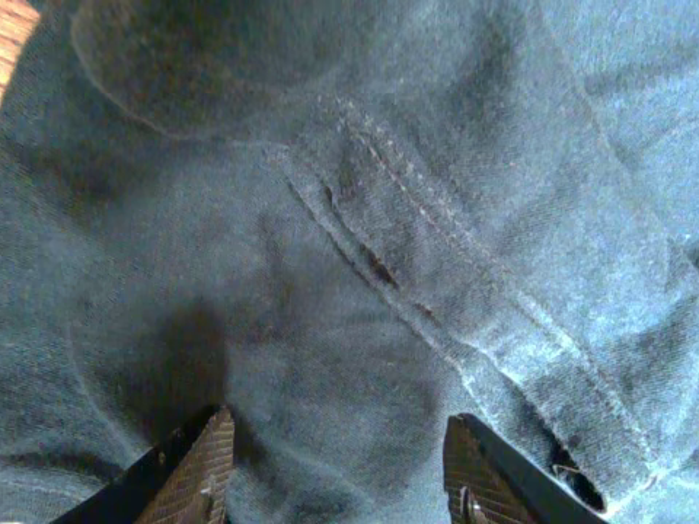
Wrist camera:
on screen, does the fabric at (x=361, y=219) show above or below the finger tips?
The fabric at (x=361, y=219) appears above the finger tips in the photo.
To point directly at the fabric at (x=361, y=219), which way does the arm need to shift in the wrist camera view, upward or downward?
Should be up.
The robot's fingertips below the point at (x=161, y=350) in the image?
Yes.
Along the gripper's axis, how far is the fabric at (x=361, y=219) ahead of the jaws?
Approximately 3.0 cm.
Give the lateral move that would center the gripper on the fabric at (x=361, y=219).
Roughly 0.5 cm right.
